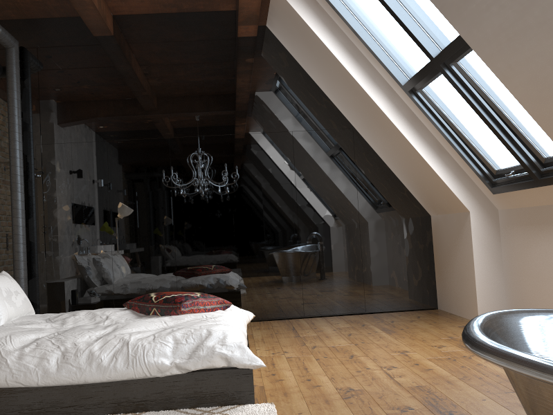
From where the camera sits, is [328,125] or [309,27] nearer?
[309,27]

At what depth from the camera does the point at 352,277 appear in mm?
6599

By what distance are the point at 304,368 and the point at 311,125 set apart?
3.21m

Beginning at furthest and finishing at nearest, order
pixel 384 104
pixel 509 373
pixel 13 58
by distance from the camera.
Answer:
1. pixel 13 58
2. pixel 384 104
3. pixel 509 373

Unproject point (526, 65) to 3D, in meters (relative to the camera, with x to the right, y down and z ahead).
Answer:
(1.33, -0.76, 3.29)

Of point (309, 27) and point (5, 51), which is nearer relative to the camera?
point (309, 27)

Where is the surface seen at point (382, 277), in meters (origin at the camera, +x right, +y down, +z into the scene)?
(1.13, 0.75, 6.62)

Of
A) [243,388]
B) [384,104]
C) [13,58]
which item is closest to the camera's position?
[243,388]

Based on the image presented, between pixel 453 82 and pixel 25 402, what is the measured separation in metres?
3.53

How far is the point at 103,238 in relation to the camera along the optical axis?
643 centimetres

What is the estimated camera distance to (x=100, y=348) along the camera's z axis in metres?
3.31

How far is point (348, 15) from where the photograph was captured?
210 inches

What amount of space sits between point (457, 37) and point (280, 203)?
289 centimetres

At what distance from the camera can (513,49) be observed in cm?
327

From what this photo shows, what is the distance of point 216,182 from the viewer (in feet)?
21.5

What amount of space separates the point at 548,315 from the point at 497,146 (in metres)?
3.11

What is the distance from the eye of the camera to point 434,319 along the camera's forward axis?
5929 mm

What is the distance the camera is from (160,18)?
21.6ft

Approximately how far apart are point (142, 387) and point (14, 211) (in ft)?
11.8

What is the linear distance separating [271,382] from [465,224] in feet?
9.20

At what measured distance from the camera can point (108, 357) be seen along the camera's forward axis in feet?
10.7

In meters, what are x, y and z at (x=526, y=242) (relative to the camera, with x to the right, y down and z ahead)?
(2.07, 0.29, 5.13)

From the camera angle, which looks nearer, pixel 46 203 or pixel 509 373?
pixel 509 373
